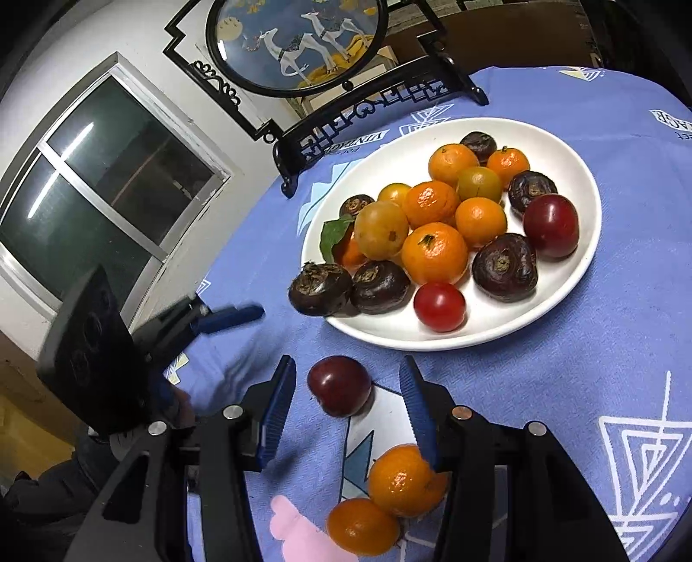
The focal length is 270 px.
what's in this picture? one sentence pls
A white plate of mixed fruit and dark brown round items sits on a blue patterned tablecloth, with black gripper fingers in the foreground and a few loose fruits between them.

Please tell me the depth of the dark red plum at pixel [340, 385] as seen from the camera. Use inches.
roughly 6.0 inches

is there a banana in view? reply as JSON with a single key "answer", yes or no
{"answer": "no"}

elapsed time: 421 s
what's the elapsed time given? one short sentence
The elapsed time is 421 s.

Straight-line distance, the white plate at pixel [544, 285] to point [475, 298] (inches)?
roughly 1.8 inches

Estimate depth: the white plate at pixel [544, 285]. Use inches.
roughly 4.9 inches

